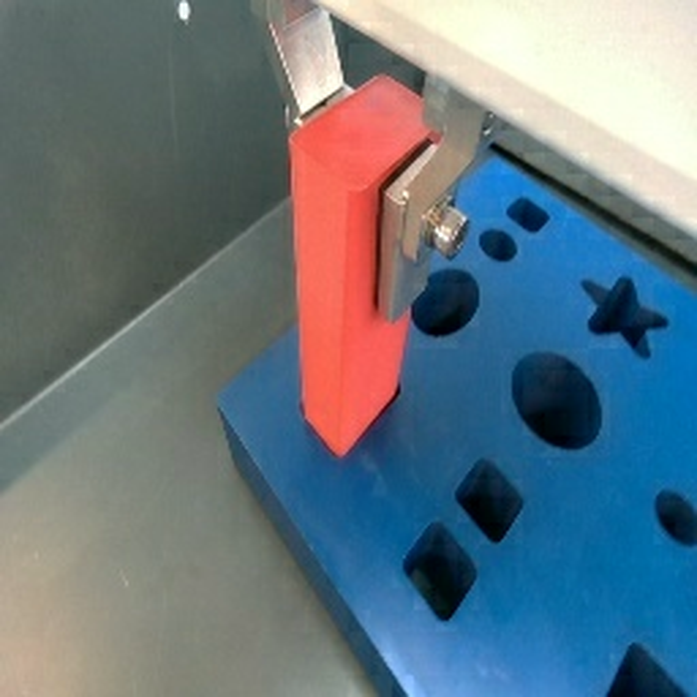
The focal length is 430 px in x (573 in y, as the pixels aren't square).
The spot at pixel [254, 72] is 73 mm above the table.
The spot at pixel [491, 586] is 49 mm above the table.
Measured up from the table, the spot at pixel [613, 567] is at 49 mm.
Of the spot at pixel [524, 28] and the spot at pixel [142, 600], the spot at pixel [142, 600] is lower.
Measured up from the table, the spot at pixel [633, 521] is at 49 mm.
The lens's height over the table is 218 mm.
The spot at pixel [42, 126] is 96 mm above the table.
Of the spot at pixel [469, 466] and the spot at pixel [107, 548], the spot at pixel [107, 548] is lower.
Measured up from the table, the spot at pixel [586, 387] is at 45 mm.
